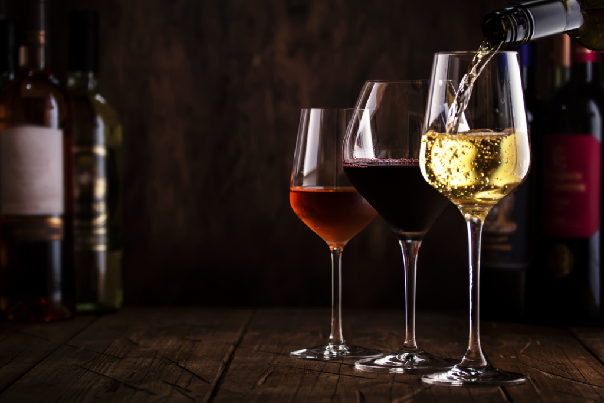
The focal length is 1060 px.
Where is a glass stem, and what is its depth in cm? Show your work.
Position in the image: (474, 261)
Opposite edges: (474, 212), (474, 367)
Span in the image = 367 - 212 = 155 px
Physical span ~ 10.7 cm
Depth = focal length * physical span / span in the image = 1060 * 10.7 / 155 = 73.2 cm
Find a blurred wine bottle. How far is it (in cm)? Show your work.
Position in the image: (94, 174)
Opposite edges: (84, 10), (103, 310)
Span in the image = sqrt((103 - 84)**2 + (310 - 10)**2) = 301 px
Physical span ~ 28.5 cm
Depth = focal length * physical span / span in the image = 1060 * 28.5 / 301 = 100.4 cm
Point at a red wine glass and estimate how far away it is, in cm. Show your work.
Position in the image: (396, 194)
Opposite edges: (383, 82), (412, 373)
Span in the image = sqrt((412 - 383)**2 + (373 - 82)**2) = 292 px
Physical span ~ 21.8 cm
Depth = focal length * physical span / span in the image = 1060 * 21.8 / 292 = 79.1 cm
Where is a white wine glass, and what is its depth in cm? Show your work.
Position in the image: (475, 172)
Opposite edges: (473, 53), (473, 382)
Span in the image = 382 - 53 = 329 px
Physical span ~ 22.6 cm
Depth = focal length * physical span / span in the image = 1060 * 22.6 / 329 = 72.8 cm
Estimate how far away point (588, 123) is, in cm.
93.3
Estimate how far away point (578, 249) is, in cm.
93.8
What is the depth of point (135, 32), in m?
1.068
